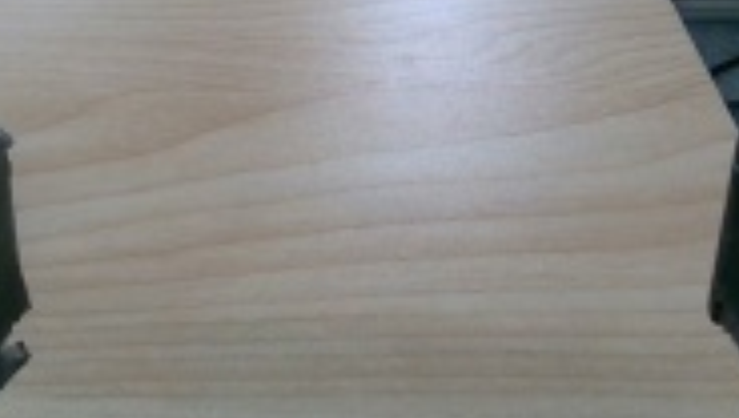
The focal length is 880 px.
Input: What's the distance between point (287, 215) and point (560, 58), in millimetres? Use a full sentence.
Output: The straight-line distance between point (287, 215) and point (560, 58) is 86 mm.
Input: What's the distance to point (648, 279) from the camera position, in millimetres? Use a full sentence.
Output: In camera coordinates, point (648, 279) has a depth of 171 mm.
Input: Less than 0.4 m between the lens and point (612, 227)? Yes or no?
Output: yes
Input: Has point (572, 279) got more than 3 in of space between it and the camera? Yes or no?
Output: yes
